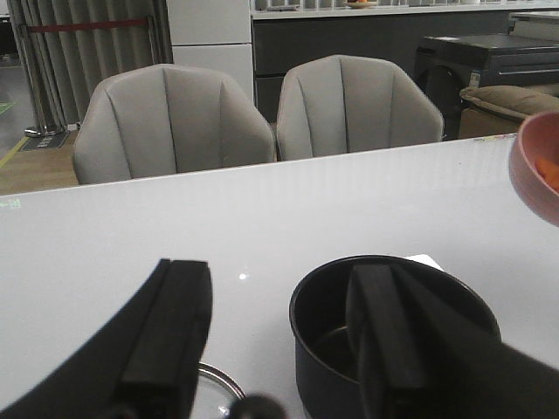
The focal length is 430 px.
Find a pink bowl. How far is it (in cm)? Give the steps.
Pixel: (536, 141)
Opposite edges: (534, 115), (534, 211)
Size in the image = 211 − 115 = 96 px
True size ≈ 9.3 cm
Depth = focal length × true size / size in the image = 430 × 9.3 / 96 = 41.7 cm
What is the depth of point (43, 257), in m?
0.612
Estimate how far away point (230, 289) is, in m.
0.535
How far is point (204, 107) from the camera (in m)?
1.126
